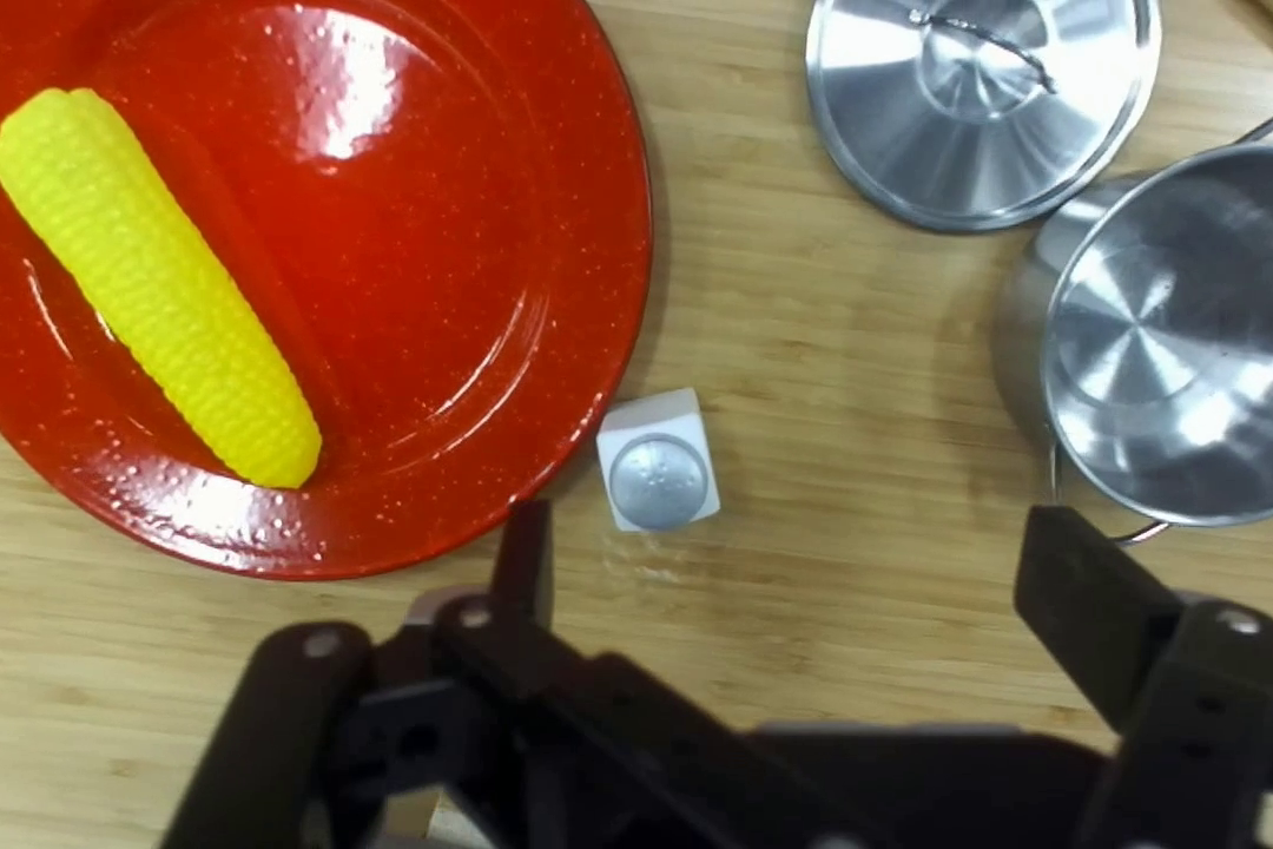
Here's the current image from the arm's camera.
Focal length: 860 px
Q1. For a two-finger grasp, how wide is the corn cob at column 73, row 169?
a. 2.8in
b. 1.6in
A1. b.

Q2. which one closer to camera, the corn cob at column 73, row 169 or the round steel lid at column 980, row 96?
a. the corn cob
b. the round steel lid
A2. a.

